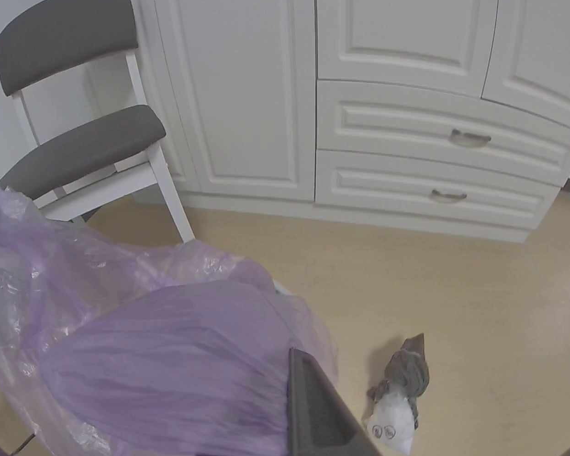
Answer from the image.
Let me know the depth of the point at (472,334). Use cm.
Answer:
46.1
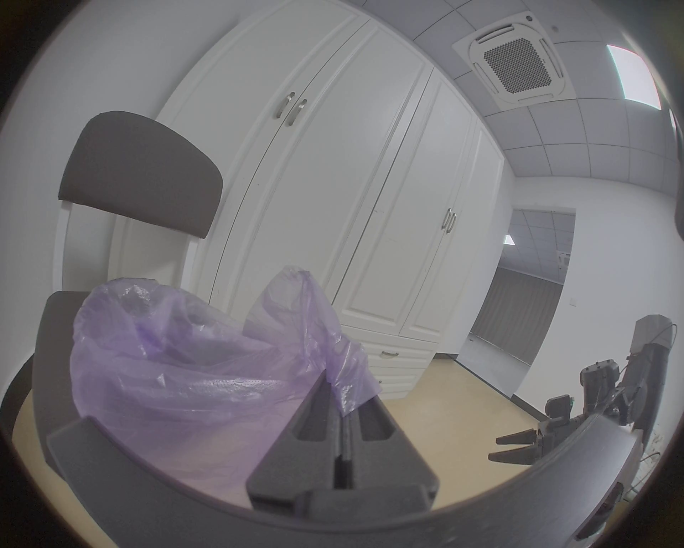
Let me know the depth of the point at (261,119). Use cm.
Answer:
42.3
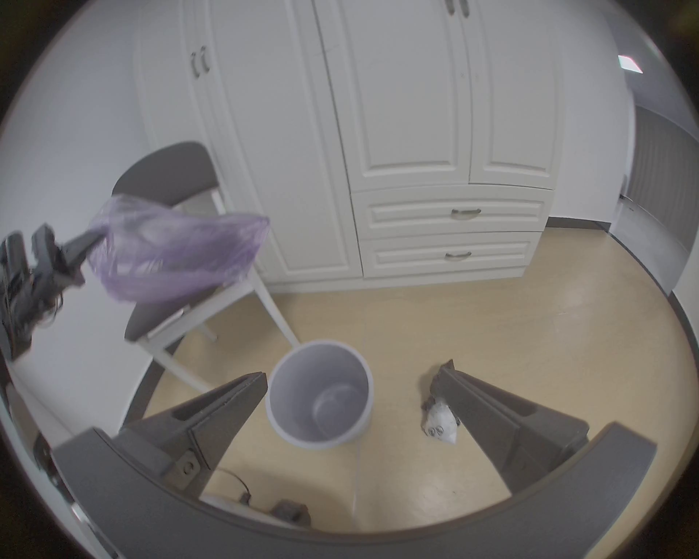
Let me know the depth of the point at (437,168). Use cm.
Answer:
50.3
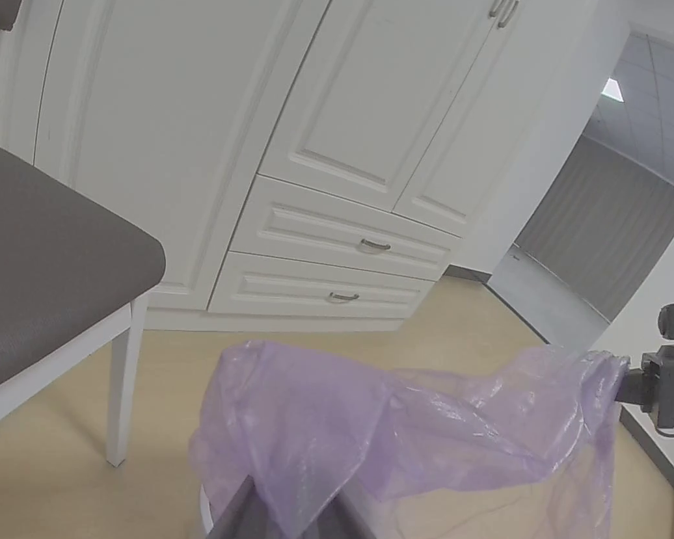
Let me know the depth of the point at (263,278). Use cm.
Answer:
81.0
